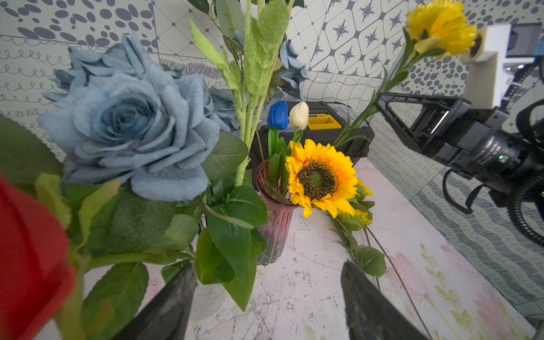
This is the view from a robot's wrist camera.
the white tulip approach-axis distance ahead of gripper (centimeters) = 26.2
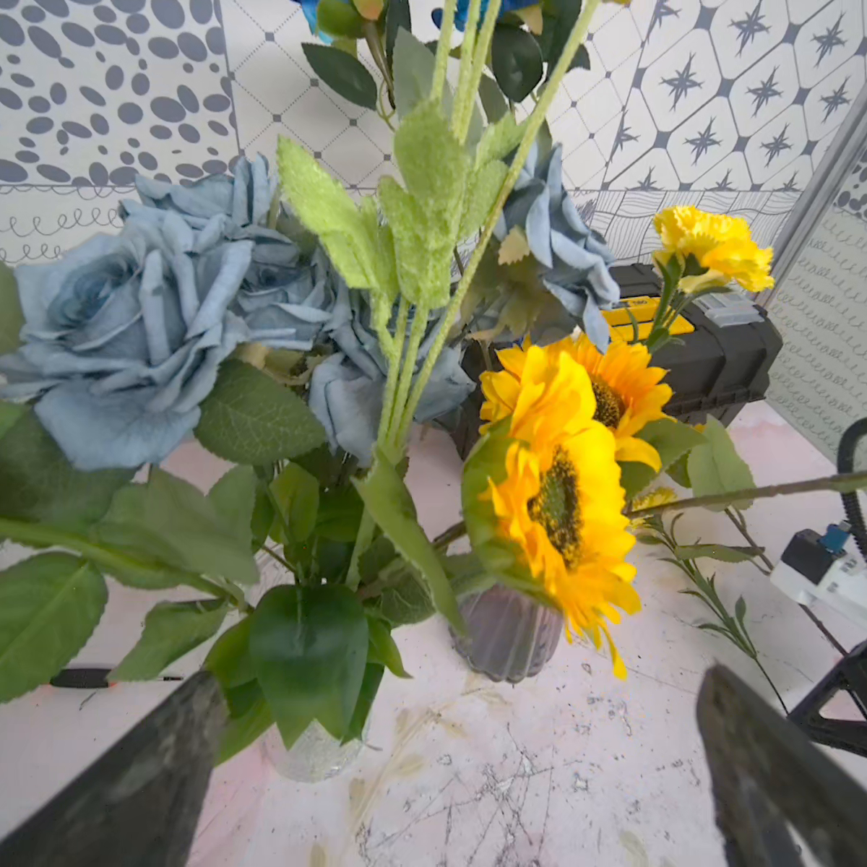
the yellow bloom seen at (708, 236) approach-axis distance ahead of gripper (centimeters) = 21.6
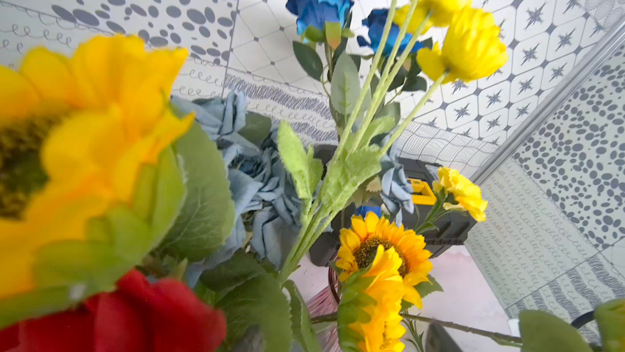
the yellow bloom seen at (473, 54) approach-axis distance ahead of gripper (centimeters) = 13.2
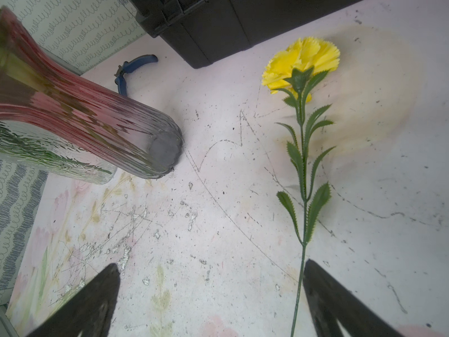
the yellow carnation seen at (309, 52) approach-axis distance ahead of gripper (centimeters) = 14.0
